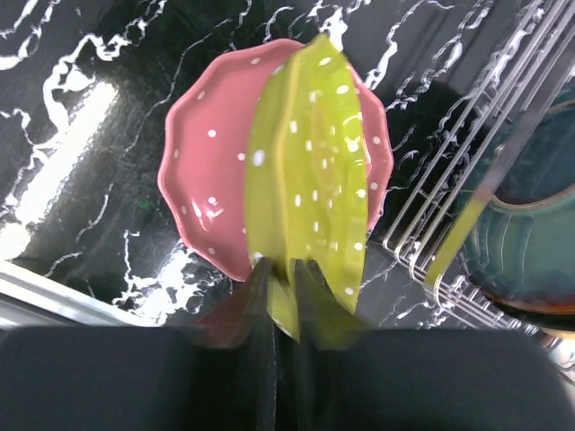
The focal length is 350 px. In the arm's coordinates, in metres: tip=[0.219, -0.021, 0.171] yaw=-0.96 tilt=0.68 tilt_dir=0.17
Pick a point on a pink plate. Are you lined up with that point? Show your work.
Pink plate: pixel (208, 121)
Where the gripper would land if lowered vertically: (281, 261)
Error right in the picture ≈ -0.011 m
Error up in the picture ≈ 0.059 m
Picture right, in the arm's axes = (cos(yaw), sin(yaw)) = (cos(-0.96), sin(-0.96)) = (0.574, -0.819)
Picture up, in the arm's axes = (-sin(yaw), cos(yaw)) = (0.819, 0.574)
Move = error right × picture right + error up × picture up = -0.011 × (0.574, -0.819) + 0.059 × (0.819, 0.574) = (0.042, 0.043) m
Goal = tip + move = (0.219, -0.021) + (0.042, 0.043) = (0.261, 0.022) m
Distance to move = √(0.042² + 0.043²) = 0.060 m
Lined up (within 0.02 m)? 0.060 ≥ 0.02, so no
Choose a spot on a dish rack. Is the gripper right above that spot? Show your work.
Dish rack: pixel (534, 65)
Where the gripper would land if lowered vertically: (281, 261)
Error right in the picture ≈ 0.330 m
Error up in the picture ≈ 0.125 m
Picture right, in the arm's axes = (cos(yaw), sin(yaw)) = (cos(-0.96), sin(-0.96)) = (0.574, -0.819)
Picture up, in the arm's axes = (-sin(yaw), cos(yaw)) = (0.819, 0.574)
Move = error right × picture right + error up × picture up = 0.330 × (0.574, -0.819) + 0.125 × (0.819, 0.574) = (0.292, -0.199) m
Goal = tip + move = (0.219, -0.021) + (0.292, -0.199) = (0.511, -0.220) m
Distance to move = √(0.292² + (-0.199)²) = 0.353 m
Lined up (within 0.02 m)? 0.353 ≥ 0.02, so no
